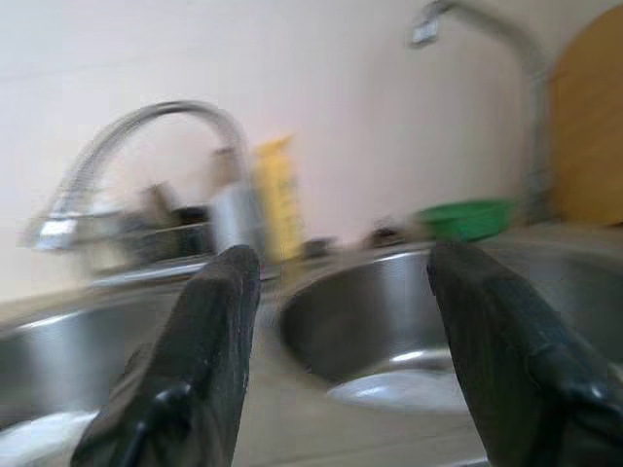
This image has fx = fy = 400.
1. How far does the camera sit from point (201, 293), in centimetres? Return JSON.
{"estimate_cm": 7.0}
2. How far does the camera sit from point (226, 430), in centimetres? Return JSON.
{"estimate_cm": 6.7}
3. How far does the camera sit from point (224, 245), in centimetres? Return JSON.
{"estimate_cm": 59.0}
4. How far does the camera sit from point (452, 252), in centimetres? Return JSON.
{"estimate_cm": 9.2}
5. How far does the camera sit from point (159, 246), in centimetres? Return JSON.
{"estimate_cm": 58.0}
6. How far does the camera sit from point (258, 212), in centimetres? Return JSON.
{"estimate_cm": 58.7}
